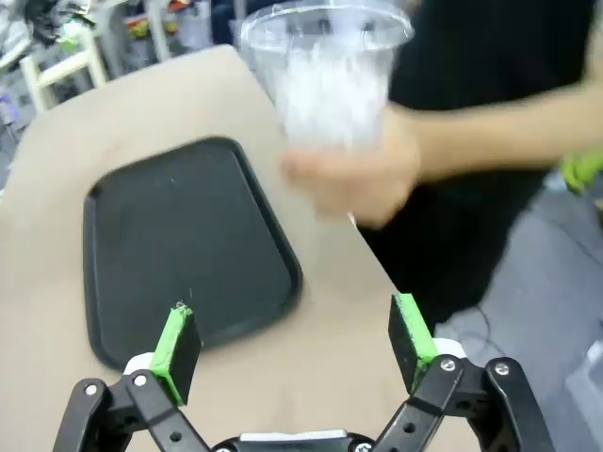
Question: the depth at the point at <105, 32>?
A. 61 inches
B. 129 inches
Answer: A

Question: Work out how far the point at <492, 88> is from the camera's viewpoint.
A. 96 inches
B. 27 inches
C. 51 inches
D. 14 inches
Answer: D

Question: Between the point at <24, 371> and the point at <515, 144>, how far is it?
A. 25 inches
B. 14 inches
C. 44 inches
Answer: A

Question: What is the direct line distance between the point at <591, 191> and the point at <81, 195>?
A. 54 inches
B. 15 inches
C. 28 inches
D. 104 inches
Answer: D

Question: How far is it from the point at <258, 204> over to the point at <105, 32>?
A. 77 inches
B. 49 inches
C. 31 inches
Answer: A

